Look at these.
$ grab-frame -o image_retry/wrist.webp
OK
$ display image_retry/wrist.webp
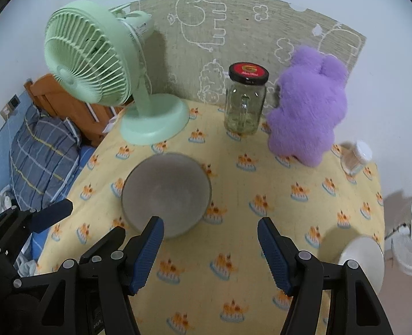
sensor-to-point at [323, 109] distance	0.234 meters
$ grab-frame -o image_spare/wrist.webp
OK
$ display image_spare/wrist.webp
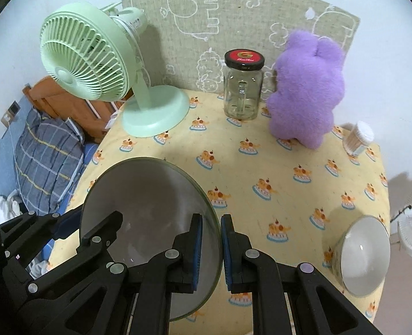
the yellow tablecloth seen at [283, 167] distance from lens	0.305 meters
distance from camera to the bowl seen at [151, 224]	0.151 meters
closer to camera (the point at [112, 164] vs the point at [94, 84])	The point at [94, 84]
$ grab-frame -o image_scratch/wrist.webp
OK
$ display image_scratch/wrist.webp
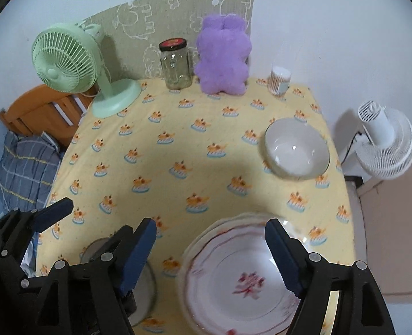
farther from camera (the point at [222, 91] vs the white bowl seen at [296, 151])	The point at [222, 91]
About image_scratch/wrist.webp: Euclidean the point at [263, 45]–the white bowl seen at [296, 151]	0.325 meters
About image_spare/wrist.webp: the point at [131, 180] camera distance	0.136 meters
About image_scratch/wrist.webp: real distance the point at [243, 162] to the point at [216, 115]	0.138 meters
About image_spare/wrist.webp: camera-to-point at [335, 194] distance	0.268 meters
